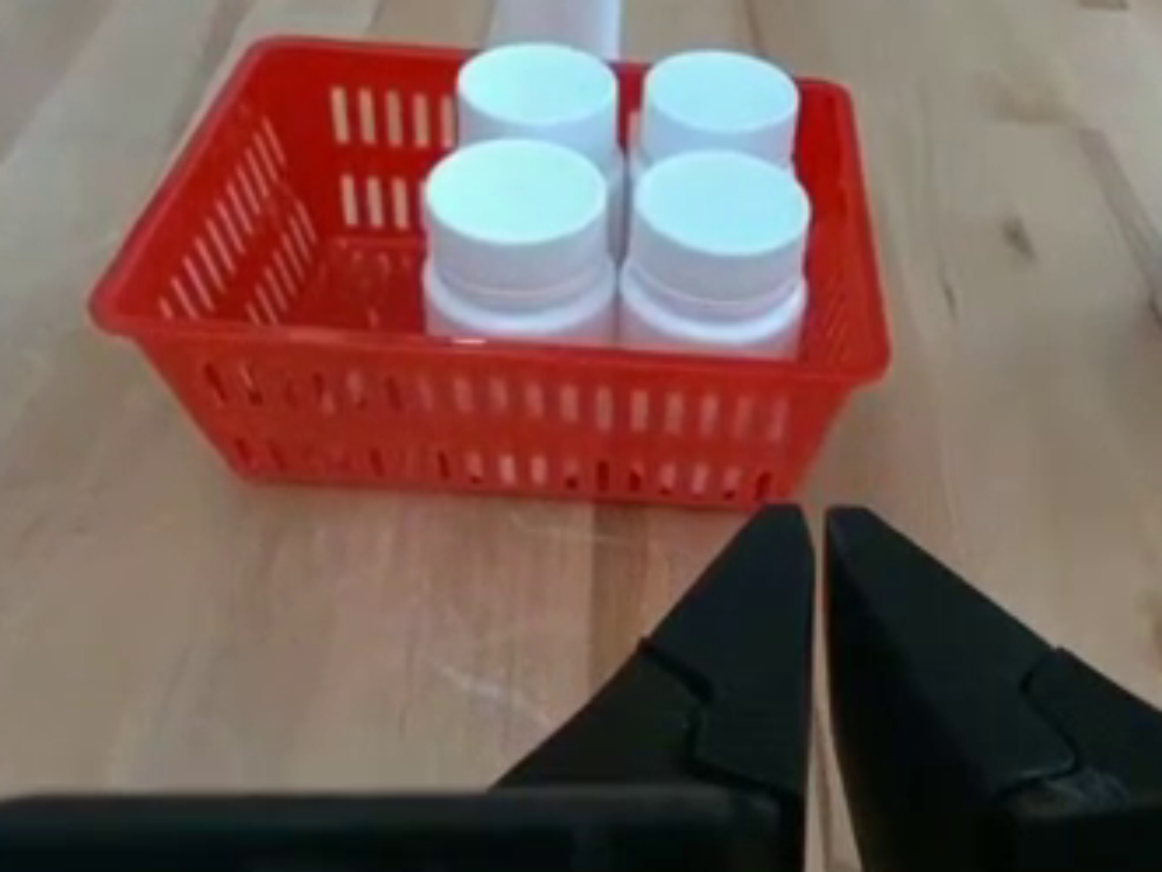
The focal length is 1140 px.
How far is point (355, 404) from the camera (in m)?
0.23
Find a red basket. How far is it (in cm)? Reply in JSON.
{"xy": [260, 285], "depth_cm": 27.5}
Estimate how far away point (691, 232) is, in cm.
22.3
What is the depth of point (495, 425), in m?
0.23
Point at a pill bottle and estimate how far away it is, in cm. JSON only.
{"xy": [516, 278], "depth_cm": 22.1}
